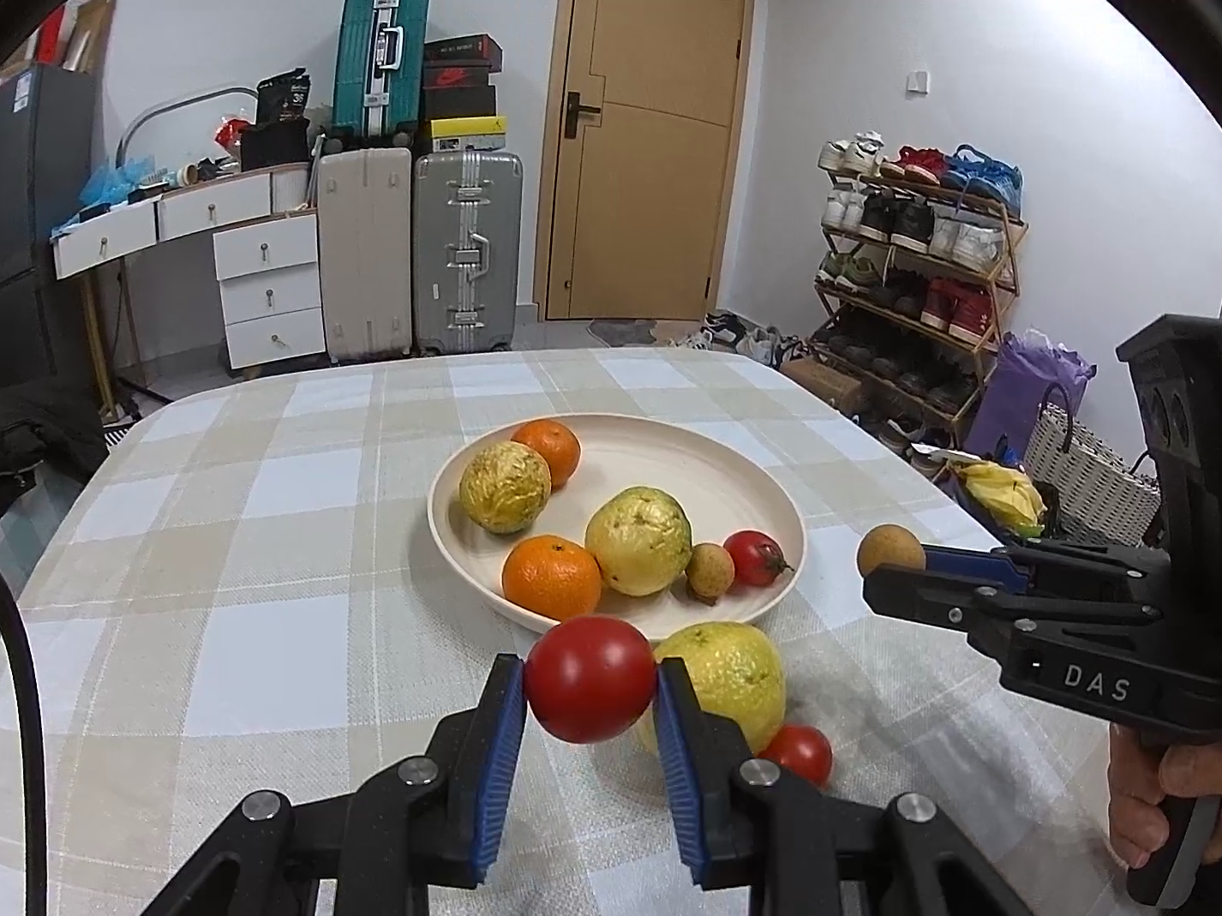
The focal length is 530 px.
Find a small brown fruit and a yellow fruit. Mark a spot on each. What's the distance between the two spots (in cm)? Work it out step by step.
Small brown fruit: at (709, 566), depth ~ 27.1 cm
Yellow fruit: at (637, 535), depth ~ 25.2 cm
Gap in the image plane ~ 4.3 cm
Depth gap = 27.1 - 25.2 = 1.9 cm
Total distance = sqrt(gap in the image plane**2 + depth gap**2) = sqrt(4.3**2 + 1.9**2) = 4.7 cm
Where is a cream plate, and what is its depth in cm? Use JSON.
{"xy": [723, 493], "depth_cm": 36.4}
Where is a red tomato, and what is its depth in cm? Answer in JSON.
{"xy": [590, 675], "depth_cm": 11.4}
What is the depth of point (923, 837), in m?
0.055
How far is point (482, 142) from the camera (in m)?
1.744
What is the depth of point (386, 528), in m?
0.315
